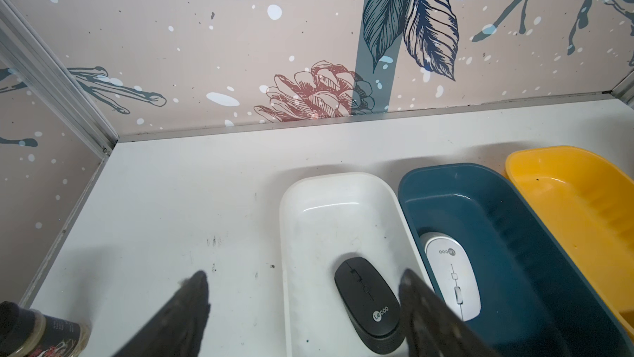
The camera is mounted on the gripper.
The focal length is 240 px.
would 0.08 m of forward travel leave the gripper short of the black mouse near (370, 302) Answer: Yes.
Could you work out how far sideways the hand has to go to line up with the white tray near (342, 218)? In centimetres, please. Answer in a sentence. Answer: To line the gripper up with the white tray near (342, 218), it needs to move 6.4 cm right.
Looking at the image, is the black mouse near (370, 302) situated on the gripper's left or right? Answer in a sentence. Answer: Measured against the claw, the black mouse near (370, 302) lies right.
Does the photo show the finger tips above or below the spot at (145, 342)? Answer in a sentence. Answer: In the photo, the finger tips are above the spot at (145, 342).
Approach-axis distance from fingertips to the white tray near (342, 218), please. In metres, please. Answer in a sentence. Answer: The gripper's remaining advance to be level with the white tray near (342, 218) is 0.224 m.
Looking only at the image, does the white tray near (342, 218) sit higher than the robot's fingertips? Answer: Yes.
